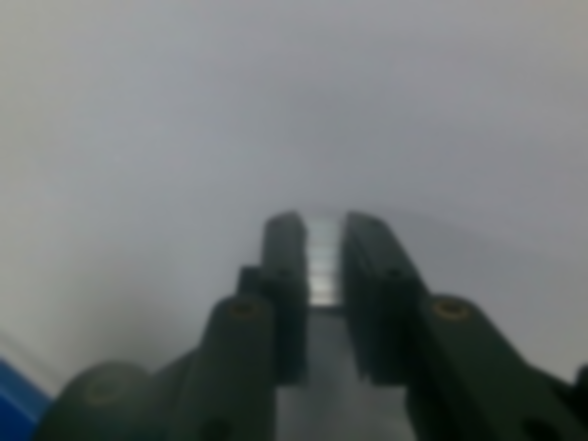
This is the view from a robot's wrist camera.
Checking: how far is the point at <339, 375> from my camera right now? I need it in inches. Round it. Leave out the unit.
4

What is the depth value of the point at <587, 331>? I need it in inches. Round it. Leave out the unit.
4

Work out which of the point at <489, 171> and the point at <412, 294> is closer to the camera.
point at <412, 294>

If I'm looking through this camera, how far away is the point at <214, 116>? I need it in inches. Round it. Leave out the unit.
5

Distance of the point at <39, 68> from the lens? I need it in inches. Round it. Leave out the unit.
6

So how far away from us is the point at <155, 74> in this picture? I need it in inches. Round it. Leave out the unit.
6

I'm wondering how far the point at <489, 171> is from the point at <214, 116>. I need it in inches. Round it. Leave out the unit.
4

